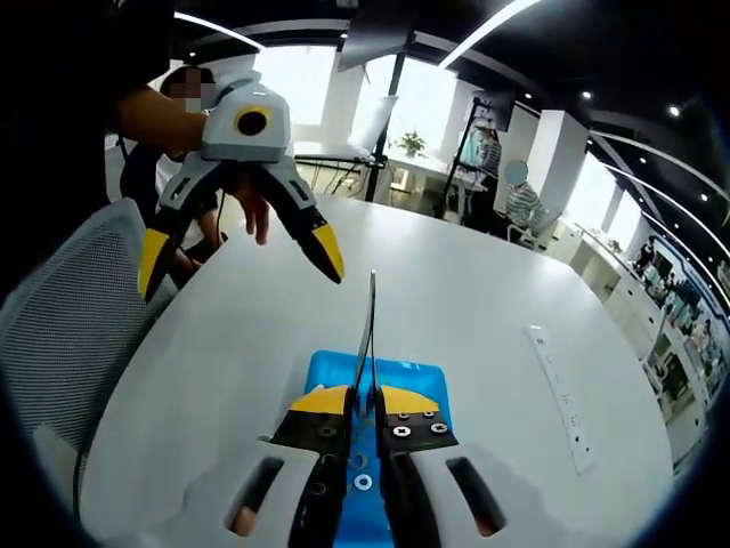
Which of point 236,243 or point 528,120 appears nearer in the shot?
point 236,243

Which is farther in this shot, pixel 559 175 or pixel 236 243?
pixel 559 175

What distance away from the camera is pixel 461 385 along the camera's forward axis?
0.256 metres

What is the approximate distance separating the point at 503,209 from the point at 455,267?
184.6cm

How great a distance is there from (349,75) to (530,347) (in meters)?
4.299

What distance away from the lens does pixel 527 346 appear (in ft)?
1.090

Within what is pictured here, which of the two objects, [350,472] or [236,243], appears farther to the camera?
[236,243]

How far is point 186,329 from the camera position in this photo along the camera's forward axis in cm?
22.8

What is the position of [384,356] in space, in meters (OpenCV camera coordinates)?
(0.021, 0.091, 0.273)

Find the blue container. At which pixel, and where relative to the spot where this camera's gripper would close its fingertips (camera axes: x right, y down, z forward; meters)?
(400, 375), offset (0.028, 0.028, 0.087)

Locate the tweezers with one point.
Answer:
(367,327)

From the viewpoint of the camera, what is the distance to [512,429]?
0.207m

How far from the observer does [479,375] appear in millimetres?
273

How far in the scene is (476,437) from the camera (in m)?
0.199

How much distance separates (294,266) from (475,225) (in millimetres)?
2107

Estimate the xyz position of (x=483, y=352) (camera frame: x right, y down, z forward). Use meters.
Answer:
(0.167, 0.104, 0.306)

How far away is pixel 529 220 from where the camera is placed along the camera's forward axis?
67.59 inches

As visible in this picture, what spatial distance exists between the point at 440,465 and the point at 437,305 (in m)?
0.338

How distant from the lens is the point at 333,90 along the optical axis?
3.035 metres
